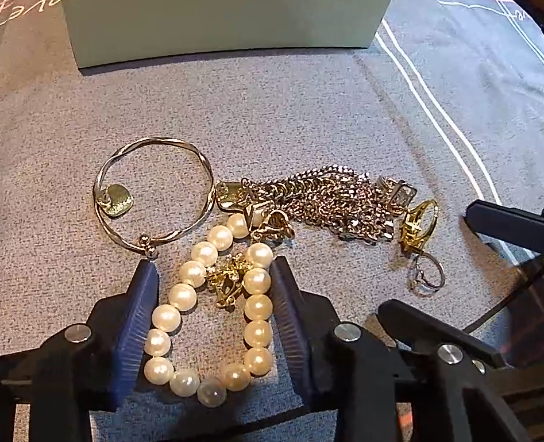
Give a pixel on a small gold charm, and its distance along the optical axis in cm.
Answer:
(232, 279), 13.0 cm

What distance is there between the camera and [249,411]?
0.358ft

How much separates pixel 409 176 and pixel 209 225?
0.109 meters

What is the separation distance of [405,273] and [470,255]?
0.150 ft

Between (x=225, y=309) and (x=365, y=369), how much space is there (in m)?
0.066

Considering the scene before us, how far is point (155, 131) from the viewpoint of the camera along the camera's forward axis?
156 millimetres

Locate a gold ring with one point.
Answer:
[419, 224]

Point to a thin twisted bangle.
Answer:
(155, 198)

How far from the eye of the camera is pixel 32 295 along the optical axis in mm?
110

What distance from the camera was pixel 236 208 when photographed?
0.476ft

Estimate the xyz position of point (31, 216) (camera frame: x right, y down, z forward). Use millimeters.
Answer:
(-100, 1, 124)

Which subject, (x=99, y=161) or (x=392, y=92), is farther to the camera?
(x=392, y=92)

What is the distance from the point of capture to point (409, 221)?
0.158 m

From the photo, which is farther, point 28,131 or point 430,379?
point 28,131

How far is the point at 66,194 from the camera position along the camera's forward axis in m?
0.132

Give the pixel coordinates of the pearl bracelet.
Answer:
(209, 325)

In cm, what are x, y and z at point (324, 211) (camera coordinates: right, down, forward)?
(2.3, -0.4, 15.3)

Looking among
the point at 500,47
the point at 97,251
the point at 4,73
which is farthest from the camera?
the point at 500,47

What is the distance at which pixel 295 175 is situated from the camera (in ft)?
0.527

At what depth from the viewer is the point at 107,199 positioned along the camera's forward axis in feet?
0.442

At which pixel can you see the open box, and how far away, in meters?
[226,26], 0.174 meters

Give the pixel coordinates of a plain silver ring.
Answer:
(425, 276)

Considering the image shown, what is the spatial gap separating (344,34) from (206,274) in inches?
7.00
